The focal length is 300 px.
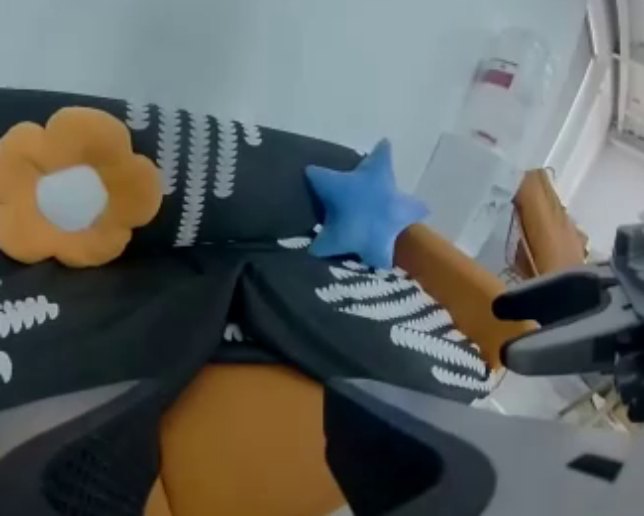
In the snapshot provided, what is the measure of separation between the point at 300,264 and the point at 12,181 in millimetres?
619

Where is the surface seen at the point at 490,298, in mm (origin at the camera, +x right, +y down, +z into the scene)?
(430, 104, 757)

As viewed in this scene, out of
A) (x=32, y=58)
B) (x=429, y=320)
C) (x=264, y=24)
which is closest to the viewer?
(x=32, y=58)

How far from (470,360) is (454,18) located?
1060 millimetres

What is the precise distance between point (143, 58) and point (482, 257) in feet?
5.148

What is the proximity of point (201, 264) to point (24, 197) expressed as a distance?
357mm

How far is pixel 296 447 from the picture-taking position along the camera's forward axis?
0.372 meters

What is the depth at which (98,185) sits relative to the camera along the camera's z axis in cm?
40.6

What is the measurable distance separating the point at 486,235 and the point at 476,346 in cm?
70.4

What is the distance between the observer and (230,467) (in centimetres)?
31.3

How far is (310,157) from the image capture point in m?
0.764

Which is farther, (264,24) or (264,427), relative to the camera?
(264,24)

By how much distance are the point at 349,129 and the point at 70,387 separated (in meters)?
0.900

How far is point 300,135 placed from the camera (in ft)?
2.475

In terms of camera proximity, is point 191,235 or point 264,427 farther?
point 191,235

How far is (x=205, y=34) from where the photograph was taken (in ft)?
1.611

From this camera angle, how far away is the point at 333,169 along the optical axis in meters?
0.821

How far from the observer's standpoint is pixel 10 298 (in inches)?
11.57

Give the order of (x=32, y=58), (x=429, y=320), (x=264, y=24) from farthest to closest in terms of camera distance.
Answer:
1. (x=429, y=320)
2. (x=264, y=24)
3. (x=32, y=58)

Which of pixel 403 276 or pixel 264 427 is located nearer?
pixel 264 427

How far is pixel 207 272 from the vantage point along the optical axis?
0.559m

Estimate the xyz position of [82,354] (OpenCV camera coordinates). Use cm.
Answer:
(-29.4, 13.0, 29.4)

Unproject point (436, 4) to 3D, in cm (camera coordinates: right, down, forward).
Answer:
(41.6, -78.7, 79.6)
